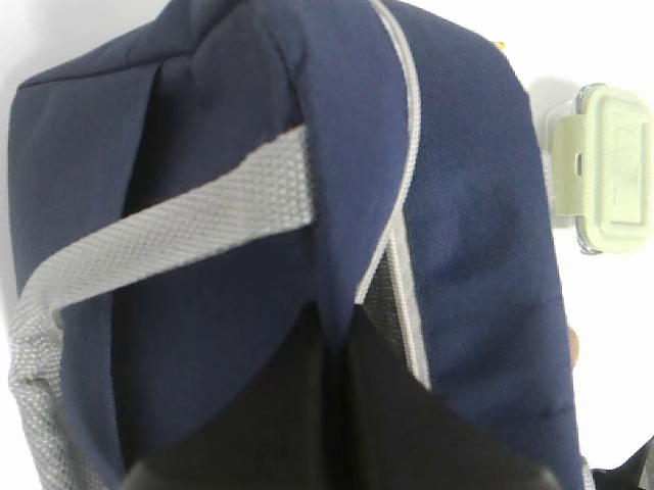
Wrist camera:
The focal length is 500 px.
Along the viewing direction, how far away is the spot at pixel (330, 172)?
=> The distance between the lens and the spot at pixel (330, 172) is 107 mm.
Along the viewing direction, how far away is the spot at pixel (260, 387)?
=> The distance between the lens and the spot at pixel (260, 387) is 81 mm.
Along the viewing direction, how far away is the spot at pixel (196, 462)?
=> The distance between the lens and the spot at pixel (196, 462) is 60 mm.
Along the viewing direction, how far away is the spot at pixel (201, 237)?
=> The distance between the lens and the spot at pixel (201, 237) is 116 mm.
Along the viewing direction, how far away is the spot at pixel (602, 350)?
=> The distance between the lens and the spot at pixel (602, 350) is 517 mm.
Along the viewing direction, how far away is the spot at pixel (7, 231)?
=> The distance between the lens and the spot at pixel (7, 231) is 274 mm.
